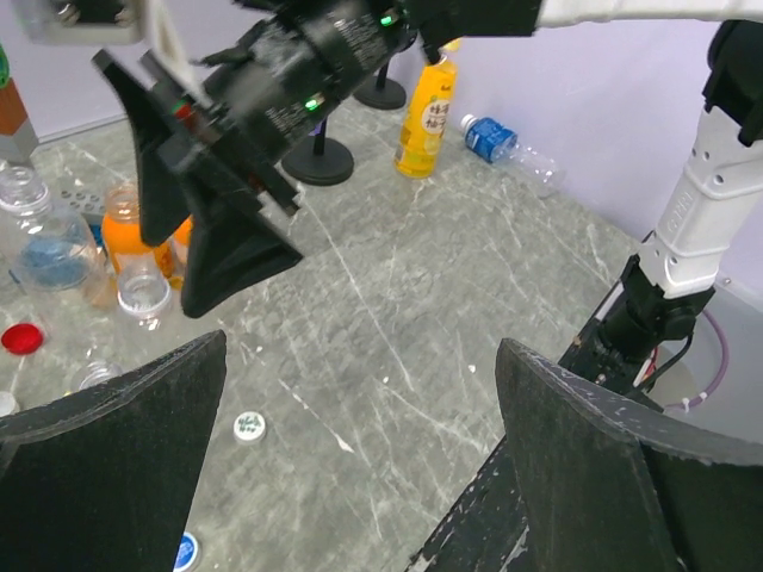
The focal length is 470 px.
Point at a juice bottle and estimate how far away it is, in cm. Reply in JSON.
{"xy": [125, 247], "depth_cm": 48.1}
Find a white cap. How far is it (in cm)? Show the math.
Position in the image: (250, 426)
Opposite edges: (249, 411), (249, 443)
Size in the image = 443 − 411 = 32 px
Real size ≈ 3.0 cm
Depth = focal length × real size / size in the image = 470 × 3.0 / 32 = 44.1 cm
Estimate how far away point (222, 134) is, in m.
0.21
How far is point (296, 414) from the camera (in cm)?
47.2
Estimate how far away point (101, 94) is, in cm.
69.2
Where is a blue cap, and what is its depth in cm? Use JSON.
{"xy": [192, 547], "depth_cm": 37.6}
